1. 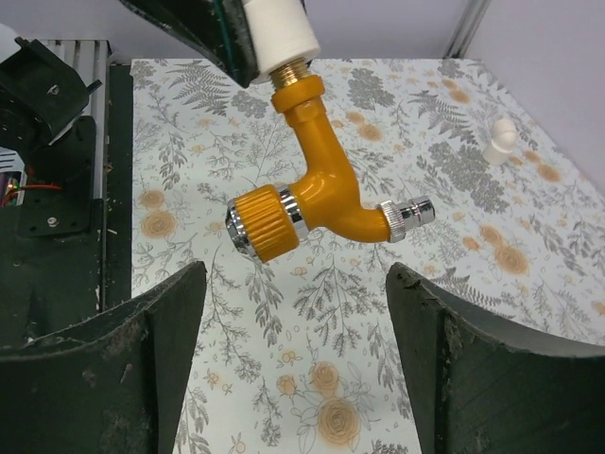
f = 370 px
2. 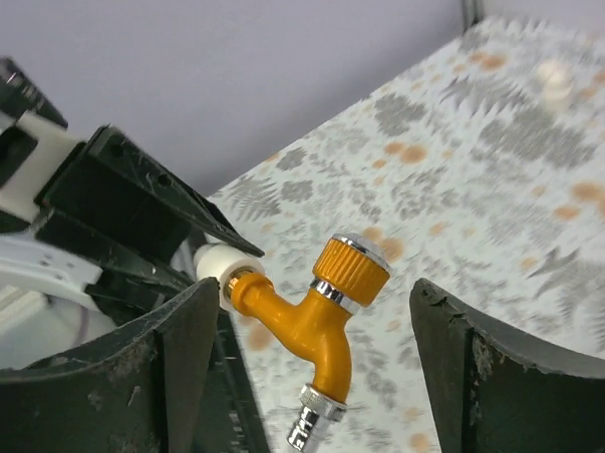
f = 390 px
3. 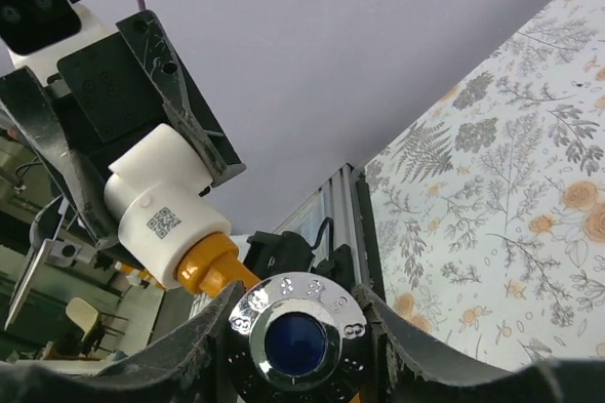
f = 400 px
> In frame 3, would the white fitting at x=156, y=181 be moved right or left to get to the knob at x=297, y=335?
Right
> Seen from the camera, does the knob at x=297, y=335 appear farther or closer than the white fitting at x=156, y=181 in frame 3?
Closer
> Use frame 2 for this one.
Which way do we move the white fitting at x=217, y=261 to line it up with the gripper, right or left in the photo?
Right
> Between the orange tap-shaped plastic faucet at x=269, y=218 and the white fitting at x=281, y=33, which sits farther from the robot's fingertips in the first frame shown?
The white fitting
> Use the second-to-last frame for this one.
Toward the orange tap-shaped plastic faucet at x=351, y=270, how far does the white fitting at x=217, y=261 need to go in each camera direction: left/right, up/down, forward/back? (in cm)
Right by 8.1 centimetres; down by 0.2 centimetres; back by 5.4 centimetres
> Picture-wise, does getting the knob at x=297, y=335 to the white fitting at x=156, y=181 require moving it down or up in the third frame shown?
Up
